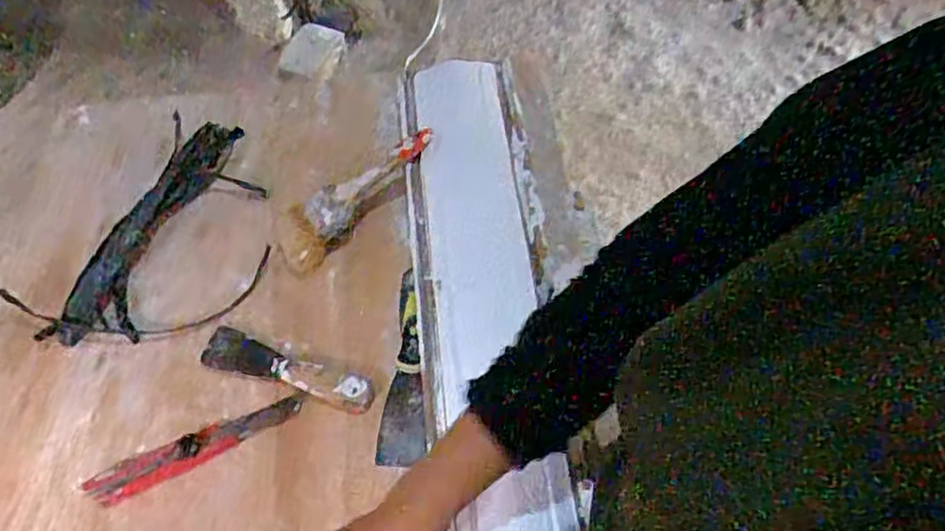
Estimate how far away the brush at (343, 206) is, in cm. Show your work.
Edges: (285, 261), (428, 128)
Physical size across the view ≈ 20.7 cm
Size in pixels = √((428 − 285)² + (261 − 128)²) = 195 px
Focal length ≈ 690 px
Distance from the camera = focal length × physical size ÷ size in pixels = 690 × 20.7 ÷ 195 = 73.2 cm
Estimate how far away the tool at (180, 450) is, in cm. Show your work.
Edges: (87, 494), (305, 395)
Physical size across the view ≈ 21.7 cm
Size in pixels = √((305 − 87)² + (494 − 395)²) = 239 px
Distance from the camera = focal length × physical size ÷ size in pixels = 690 × 21.7 ÷ 239 = 62.6 cm
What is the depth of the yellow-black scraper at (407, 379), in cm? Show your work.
Edges: (412, 267), (383, 466)
Physical size across the view ≈ 18.7 cm
Size in pixels = √((412 − 383)² + (466 − 267)²) = 201 px
Distance from the camera = focal length × physical size ÷ size in pixels = 690 × 18.7 ÷ 201 = 64.2 cm
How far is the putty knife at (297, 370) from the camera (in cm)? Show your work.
Edges: (207, 344), (374, 397)
Physical size across the view ≈ 16.5 cm
Size in pixels = √((374 − 207)² + (397 − 344)²) = 175 px
Distance from the camera = focal length × physical size ÷ size in pixels = 690 × 16.5 ÷ 175 = 65.1 cm
